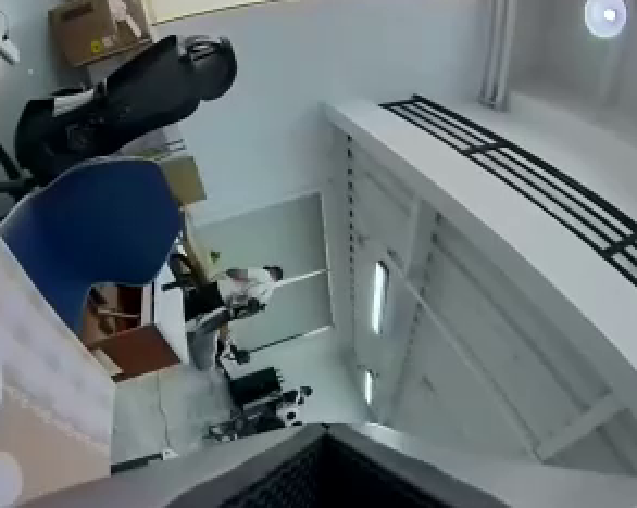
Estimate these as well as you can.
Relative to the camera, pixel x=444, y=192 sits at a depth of 202 centimeters.
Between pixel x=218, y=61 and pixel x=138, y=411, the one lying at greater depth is pixel x=138, y=411.
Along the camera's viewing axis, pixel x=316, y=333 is 611 centimeters out.
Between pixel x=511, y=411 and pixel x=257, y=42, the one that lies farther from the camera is pixel x=257, y=42.
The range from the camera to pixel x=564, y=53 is 331 centimeters.
